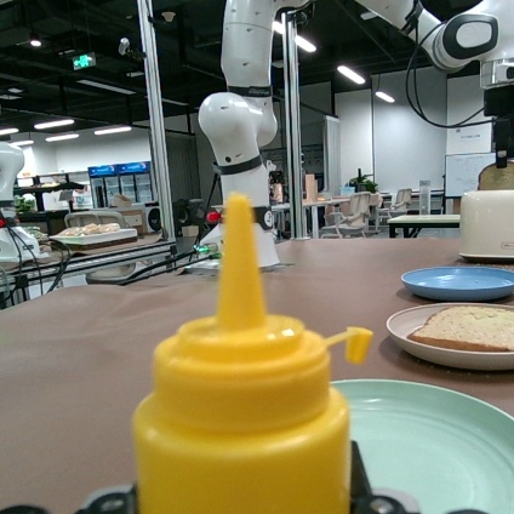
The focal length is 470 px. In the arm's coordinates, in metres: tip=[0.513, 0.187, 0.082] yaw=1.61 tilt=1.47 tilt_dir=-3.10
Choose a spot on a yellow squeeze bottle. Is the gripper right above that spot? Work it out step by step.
Yellow squeeze bottle: at (236, 450)
Going straight down, the gripper lands: below the image
Error right in the image ≈ 0.001 m
Error up in the image ≈ -0.066 m, after correcting for the viewing angle (in raw pixels, the point is above the landing spot)
Image right, in the arm's axes = (cos(yaw), sin(yaw)) = (cos(1.61), sin(1.61)) = (-0.039, 0.999)
Image up, in the arm's axes = (-sin(yaw), cos(yaw)) = (-0.999, -0.039)
Move = error right · image right + error up · image up = 0.001 · (-0.039, 0.999) + (-0.066) · (-0.999, -0.039) = (0.066, 0.004) m
New position = tip + move = (0.513, 0.187) + (0.066, 0.004) = (0.579, 0.191) m
Distance to move = √(0.066² + 0.004²) = 0.066 m
Lined up (within 0.02 m)? 0.066 ≥ 0.02, so no
